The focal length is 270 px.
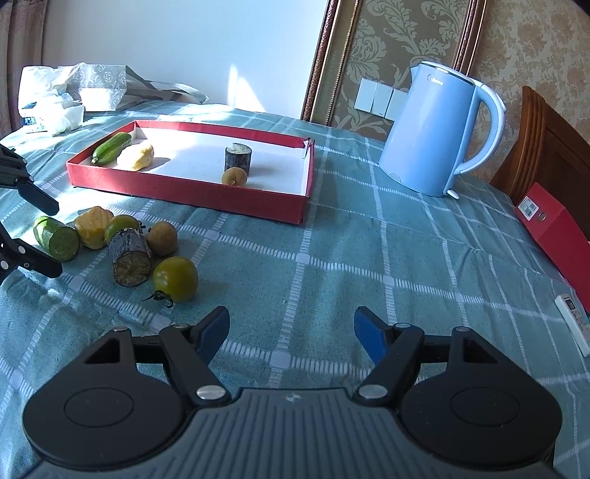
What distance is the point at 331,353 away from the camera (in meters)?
0.19

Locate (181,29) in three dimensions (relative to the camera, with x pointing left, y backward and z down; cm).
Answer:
(34.9, -62.1, -68.1)

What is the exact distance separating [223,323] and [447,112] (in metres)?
0.46

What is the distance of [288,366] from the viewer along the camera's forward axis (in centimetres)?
17.6

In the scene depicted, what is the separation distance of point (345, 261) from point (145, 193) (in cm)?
23.1

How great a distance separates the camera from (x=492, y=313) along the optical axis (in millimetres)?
248

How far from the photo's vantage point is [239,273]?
0.762 ft

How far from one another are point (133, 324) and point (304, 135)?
49.5 centimetres

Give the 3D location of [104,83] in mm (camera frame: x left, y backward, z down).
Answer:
(460, -472, -396)

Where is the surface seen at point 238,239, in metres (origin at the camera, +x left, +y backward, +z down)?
(0.052, -0.263, -0.006)

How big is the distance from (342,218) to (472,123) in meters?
0.31

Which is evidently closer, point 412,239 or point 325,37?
point 412,239

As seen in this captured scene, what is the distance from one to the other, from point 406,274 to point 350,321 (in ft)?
0.33

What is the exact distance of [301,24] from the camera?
583 mm

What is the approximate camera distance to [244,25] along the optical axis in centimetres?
60.7

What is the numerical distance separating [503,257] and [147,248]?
47.7 centimetres

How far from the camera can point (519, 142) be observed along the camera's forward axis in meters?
0.57

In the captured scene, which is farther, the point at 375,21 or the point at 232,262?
the point at 375,21

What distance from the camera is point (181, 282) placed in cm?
18.2

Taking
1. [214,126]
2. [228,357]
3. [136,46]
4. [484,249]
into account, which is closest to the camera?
[228,357]

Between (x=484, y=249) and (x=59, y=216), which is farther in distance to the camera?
(x=484, y=249)

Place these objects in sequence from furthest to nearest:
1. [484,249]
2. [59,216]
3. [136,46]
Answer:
[136,46] > [484,249] > [59,216]

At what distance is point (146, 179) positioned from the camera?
26.5 centimetres
